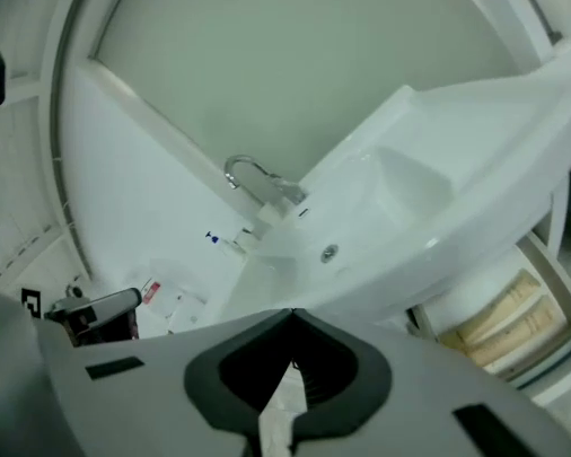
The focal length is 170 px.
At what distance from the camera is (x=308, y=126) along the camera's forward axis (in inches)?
25.04

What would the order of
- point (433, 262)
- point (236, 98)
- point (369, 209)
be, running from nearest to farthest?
point (433, 262)
point (369, 209)
point (236, 98)

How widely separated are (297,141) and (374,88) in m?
0.381

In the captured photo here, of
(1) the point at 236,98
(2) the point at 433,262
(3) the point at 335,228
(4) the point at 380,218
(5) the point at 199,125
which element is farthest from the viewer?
(5) the point at 199,125

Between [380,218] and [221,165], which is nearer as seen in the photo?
[380,218]

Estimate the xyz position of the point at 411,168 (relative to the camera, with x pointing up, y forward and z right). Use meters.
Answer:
(0.106, 0.247, 0.220)

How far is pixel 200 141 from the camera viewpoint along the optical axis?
0.758 metres

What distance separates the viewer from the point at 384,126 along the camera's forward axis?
40.9cm

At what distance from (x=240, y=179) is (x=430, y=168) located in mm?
789

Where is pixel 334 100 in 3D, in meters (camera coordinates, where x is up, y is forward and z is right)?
(0.502, 0.560, 0.186)

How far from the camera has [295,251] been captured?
2.020 ft

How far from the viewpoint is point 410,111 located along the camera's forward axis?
0.335 meters

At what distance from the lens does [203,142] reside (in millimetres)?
759

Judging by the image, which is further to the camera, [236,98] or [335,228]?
[236,98]

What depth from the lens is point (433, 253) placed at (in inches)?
4.29

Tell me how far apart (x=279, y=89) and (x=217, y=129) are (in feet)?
1.100

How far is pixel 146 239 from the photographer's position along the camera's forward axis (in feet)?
3.498

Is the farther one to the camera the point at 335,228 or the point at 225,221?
the point at 225,221

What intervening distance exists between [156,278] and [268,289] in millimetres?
1181

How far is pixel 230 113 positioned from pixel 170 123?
0.367 m

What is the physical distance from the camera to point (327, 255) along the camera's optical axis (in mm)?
504

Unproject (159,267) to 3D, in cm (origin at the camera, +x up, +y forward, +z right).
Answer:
(-32.6, 123.5, -104.8)

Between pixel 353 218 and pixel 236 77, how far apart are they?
741 millimetres
